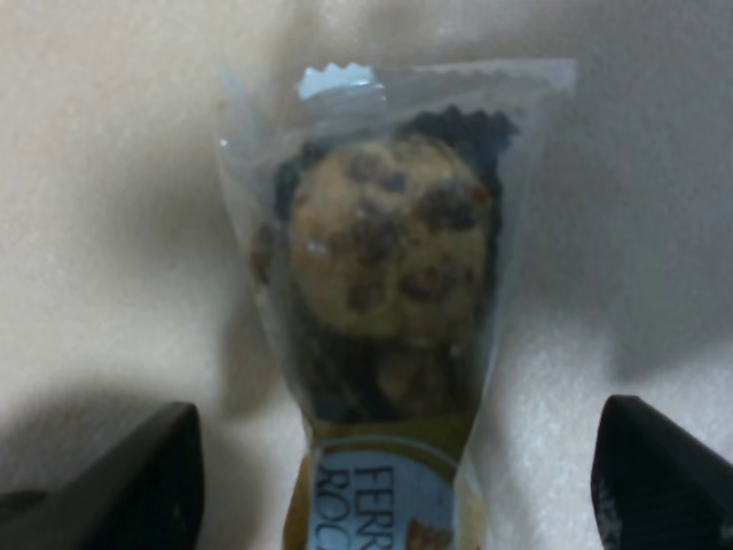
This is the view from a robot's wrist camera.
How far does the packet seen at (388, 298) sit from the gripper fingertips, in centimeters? 4.2cm
